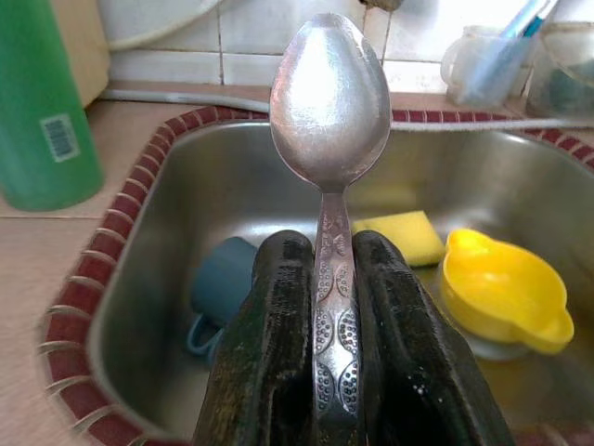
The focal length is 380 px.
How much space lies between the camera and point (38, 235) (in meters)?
0.210

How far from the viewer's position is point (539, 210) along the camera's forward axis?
0.388 metres

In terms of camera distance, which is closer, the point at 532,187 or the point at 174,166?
the point at 174,166

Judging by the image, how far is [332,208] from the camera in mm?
110

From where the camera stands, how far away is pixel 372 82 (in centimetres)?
11.7

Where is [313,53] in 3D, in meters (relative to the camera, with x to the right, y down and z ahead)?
(0.004, -0.052, 0.117)

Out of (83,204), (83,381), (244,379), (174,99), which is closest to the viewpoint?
(244,379)

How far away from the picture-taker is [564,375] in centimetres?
31.5

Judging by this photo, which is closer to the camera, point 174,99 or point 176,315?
point 176,315

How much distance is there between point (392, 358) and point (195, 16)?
41.5 cm

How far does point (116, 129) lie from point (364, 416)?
1.066 feet

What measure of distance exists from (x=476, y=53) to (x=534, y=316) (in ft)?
0.869

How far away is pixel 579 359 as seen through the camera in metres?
0.321

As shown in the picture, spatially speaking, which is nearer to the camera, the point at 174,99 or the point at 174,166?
the point at 174,166

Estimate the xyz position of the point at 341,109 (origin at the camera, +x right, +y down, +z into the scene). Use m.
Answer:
(0.013, -0.034, 0.116)

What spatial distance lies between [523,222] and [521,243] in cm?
2.4

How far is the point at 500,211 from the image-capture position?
42.8 centimetres

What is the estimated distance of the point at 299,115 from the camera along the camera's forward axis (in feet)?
0.390

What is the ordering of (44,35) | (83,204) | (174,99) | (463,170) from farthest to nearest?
(463,170)
(174,99)
(83,204)
(44,35)

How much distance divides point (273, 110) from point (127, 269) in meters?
0.143

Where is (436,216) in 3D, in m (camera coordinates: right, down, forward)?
(0.169, -0.003, 0.459)

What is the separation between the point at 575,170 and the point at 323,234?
0.363m

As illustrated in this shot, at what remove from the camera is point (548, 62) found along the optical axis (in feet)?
1.213
